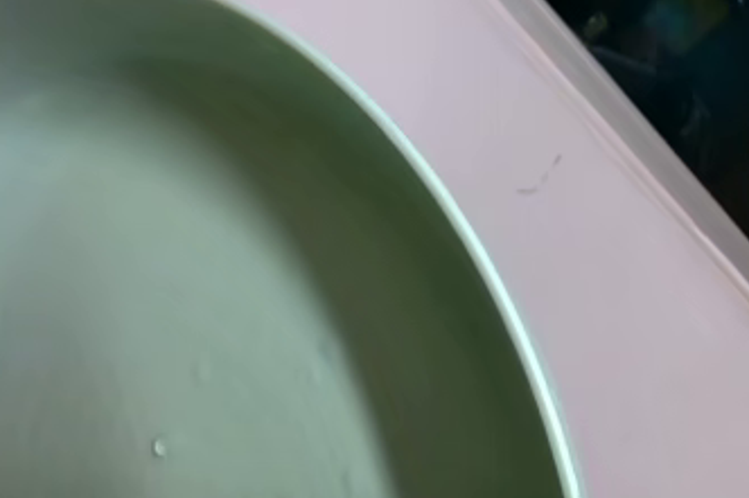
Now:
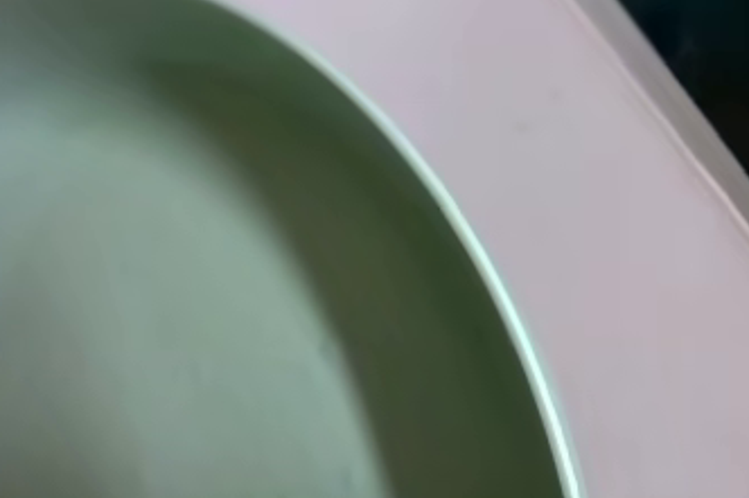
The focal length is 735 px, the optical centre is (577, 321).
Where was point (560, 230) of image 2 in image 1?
[571, 307]
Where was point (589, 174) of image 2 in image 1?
[598, 252]
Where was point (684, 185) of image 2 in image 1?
[691, 259]
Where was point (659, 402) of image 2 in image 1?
[677, 472]
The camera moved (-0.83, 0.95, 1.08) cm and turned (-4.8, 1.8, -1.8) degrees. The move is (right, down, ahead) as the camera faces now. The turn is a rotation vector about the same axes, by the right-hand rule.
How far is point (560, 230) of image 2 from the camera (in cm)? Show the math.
Match in image 1: (571, 307)
Lens distortion: small
With the camera's turn undone = (571, 307) rotated by (4.8, -1.8, 1.8) degrees = (549, 245)
Parallax in y = 245 − 230 = 15 px
Pixels from centre = 245 − 321 = -76 px
Depth = (focal length × move down − pixels from centre × move ahead) / parallax = (735 × 0.95 − (-76) × 1.08) / 15 = (698.25 − (-82.08)) / 15 = 780.33 / 15 = 52.0 cm
